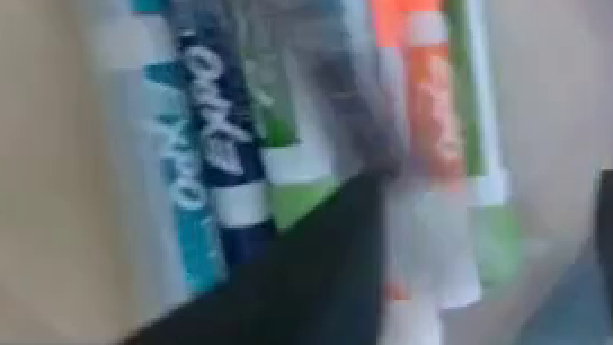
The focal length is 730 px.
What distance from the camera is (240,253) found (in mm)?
183

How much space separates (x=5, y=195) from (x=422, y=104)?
0.360 ft

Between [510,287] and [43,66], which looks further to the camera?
[510,287]

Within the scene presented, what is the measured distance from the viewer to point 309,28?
0.178m

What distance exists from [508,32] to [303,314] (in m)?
0.213

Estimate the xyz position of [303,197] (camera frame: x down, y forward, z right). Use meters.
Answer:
(0.006, 0.182, 0.000)

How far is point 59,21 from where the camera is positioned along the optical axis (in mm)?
189

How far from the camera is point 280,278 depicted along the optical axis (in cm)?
7.6

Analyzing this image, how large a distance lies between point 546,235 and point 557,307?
2.8 cm

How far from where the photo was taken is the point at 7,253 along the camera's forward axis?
188 millimetres

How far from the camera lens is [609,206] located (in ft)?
0.318

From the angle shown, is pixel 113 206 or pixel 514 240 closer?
pixel 113 206

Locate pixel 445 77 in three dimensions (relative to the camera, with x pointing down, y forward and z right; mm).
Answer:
(-28, 218, 42)

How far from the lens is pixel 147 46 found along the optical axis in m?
0.173

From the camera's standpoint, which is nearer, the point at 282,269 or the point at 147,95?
the point at 282,269

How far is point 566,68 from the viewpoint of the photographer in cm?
27.4

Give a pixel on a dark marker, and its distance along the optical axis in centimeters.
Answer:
[298, 14], 17.6 centimeters
